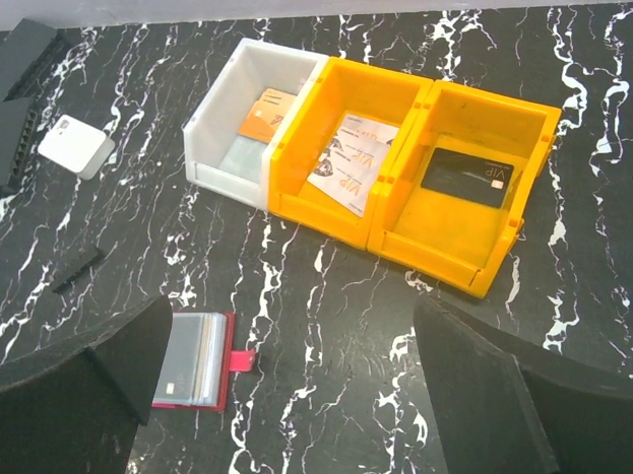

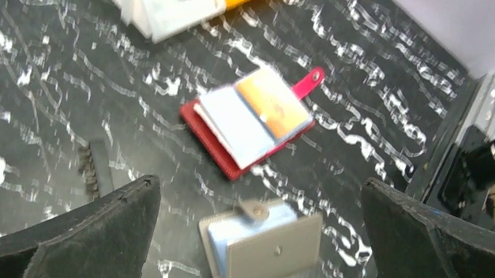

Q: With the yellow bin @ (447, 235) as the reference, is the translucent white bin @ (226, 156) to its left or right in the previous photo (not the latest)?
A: Left
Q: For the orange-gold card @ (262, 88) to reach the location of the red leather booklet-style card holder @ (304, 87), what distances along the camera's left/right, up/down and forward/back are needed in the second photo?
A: Right by 2.3 inches, up by 0.4 inches and forward by 2.0 inches
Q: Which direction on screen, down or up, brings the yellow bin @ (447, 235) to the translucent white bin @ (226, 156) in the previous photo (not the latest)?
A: Up
